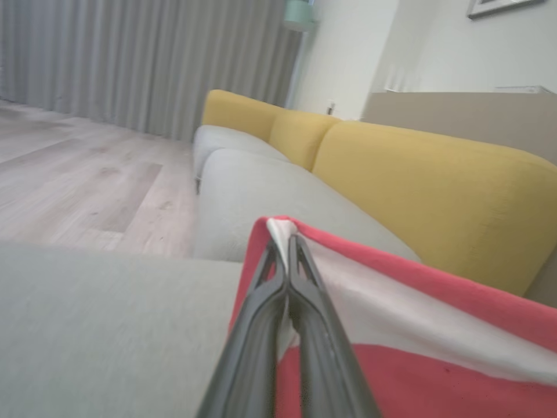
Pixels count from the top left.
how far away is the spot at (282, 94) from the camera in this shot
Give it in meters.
3.57
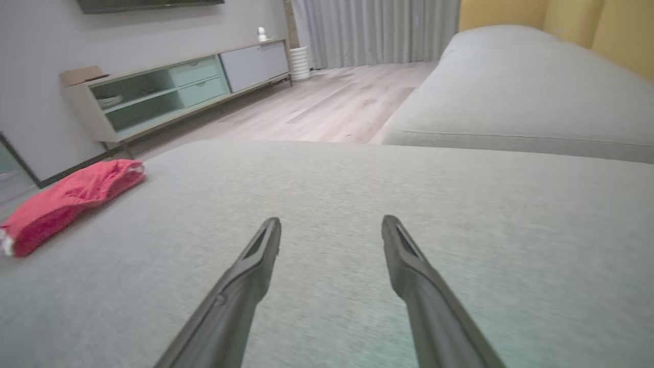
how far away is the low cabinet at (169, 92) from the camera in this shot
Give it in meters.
1.80
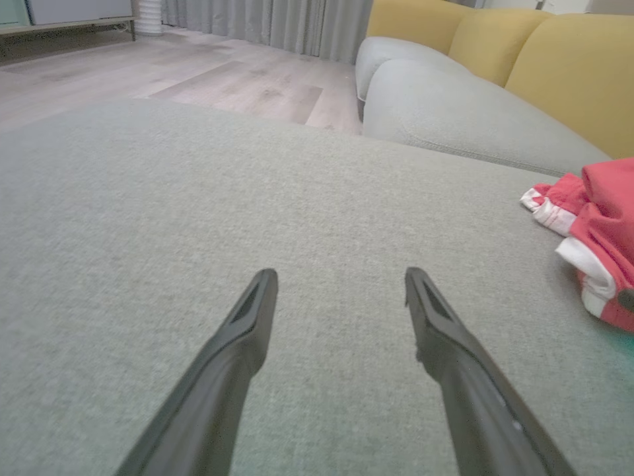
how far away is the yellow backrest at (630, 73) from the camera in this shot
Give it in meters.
0.75
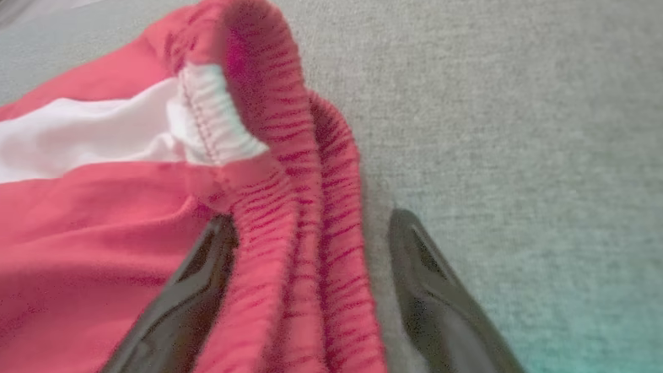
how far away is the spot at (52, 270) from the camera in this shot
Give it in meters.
0.09
